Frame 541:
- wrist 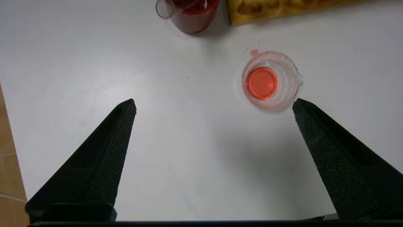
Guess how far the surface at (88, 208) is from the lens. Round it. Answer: 6cm
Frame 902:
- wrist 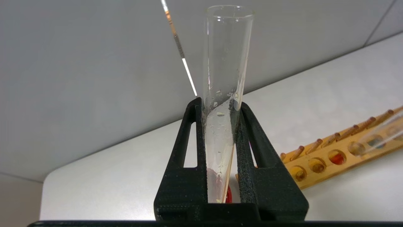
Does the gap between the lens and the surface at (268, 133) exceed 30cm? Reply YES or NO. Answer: YES
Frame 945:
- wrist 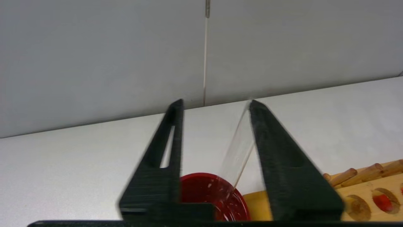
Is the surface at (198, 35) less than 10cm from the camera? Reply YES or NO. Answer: NO
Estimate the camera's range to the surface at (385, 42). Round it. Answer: 33cm
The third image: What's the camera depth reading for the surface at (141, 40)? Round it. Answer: 24cm
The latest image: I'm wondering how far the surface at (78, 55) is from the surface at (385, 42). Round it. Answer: 45cm
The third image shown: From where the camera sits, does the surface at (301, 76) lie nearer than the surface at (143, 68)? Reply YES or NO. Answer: NO
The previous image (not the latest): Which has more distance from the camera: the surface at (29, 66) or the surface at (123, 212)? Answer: the surface at (123, 212)
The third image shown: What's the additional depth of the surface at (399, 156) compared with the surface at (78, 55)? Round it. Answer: 6cm
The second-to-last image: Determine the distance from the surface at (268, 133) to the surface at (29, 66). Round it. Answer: 40cm
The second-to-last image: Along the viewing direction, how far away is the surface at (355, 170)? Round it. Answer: 34cm
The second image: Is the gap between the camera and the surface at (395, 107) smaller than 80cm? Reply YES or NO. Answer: YES
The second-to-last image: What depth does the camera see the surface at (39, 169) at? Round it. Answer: 44cm
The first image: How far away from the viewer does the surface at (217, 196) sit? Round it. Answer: 35cm
